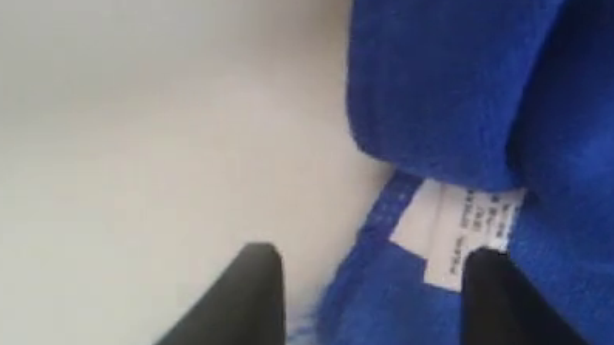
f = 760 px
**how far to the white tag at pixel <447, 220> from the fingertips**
Roughly 31 mm.

